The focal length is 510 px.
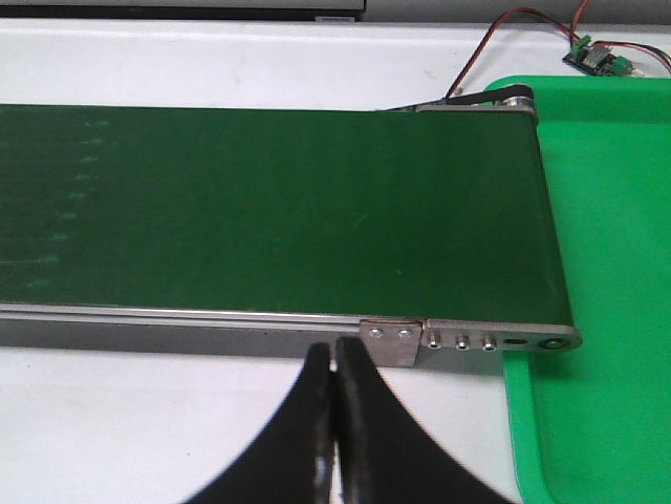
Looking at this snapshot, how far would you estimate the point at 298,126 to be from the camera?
0.34m

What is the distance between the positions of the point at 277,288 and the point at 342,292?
0.04 metres

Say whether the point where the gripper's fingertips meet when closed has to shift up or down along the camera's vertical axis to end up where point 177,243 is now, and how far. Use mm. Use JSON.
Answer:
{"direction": "up", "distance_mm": 30}

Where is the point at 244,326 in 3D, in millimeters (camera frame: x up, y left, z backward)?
(-47, 47, -281)

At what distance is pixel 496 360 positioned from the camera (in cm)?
32.9

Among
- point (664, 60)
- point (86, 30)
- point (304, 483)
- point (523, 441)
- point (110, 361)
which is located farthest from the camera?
point (86, 30)

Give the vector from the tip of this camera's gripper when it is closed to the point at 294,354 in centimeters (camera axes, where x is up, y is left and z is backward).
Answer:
(-4.2, 2.7, -21.6)

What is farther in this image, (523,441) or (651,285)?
(651,285)

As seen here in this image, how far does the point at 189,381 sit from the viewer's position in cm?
32.8

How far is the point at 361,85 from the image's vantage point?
0.46 meters

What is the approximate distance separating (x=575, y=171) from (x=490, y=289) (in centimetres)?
17.8

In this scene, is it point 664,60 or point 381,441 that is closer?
point 381,441

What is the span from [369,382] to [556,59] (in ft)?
1.53

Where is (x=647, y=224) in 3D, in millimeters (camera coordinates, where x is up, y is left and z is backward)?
(11, -226, -373)

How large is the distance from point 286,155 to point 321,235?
6.5cm

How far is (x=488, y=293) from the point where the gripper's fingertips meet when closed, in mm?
181

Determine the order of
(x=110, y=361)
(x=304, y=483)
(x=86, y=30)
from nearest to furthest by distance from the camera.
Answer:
(x=304, y=483)
(x=110, y=361)
(x=86, y=30)

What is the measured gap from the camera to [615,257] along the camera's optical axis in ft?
1.18

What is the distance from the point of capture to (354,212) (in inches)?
12.12

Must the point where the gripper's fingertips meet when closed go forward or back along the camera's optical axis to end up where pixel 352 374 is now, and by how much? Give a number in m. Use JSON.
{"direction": "back", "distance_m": 0.022}

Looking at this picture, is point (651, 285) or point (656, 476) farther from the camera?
point (651, 285)

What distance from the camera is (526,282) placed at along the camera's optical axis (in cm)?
28.1

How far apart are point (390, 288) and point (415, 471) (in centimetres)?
21.7

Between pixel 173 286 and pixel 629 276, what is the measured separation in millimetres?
296

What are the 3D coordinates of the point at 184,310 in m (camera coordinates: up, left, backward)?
(-0.038, 0.080, -0.280)

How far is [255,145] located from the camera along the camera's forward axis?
0.34 meters

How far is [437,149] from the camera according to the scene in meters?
0.33
